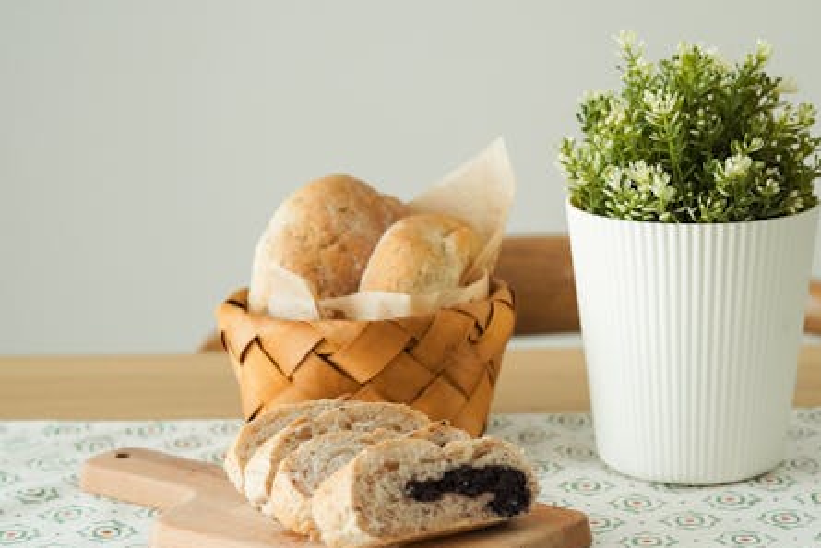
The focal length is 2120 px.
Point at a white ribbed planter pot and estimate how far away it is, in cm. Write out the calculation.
Pixel: (692, 342)
Endpoints: (689, 482), (692, 224)
Size in the image = √((692 − 689)² + (482 − 224)²) = 258 px
Actual size ≈ 14.1 cm
Depth = focal length × actual size / size in the image = 2120 × 14.1 / 258 = 115.9 cm
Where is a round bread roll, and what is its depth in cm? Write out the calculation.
Pixel: (323, 237)
Endpoints: (249, 294), (390, 196)
Size in the image = √((390 − 249)² + (294 − 196)²) = 172 px
Actual size ≈ 9.7 cm
Depth = focal length × actual size / size in the image = 2120 × 9.7 / 172 = 119.6 cm
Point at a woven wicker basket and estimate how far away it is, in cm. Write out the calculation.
Pixel: (375, 358)
Endpoints: (224, 347), (500, 358)
Size in the image = √((500 − 224)² + (358 − 347)²) = 276 px
Actual size ≈ 15.4 cm
Depth = focal length × actual size / size in the image = 2120 × 15.4 / 276 = 118.3 cm
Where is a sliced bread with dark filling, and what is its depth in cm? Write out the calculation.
Pixel: (421, 493)
Endpoints: (312, 513), (534, 473)
Size in the image = √((534 − 312)² + (513 − 473)²) = 226 px
Actual size ≈ 11.1 cm
Depth = focal length × actual size / size in the image = 2120 × 11.1 / 226 = 104.1 cm
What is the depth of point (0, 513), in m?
1.157
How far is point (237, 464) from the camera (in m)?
1.108
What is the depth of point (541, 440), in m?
1.261
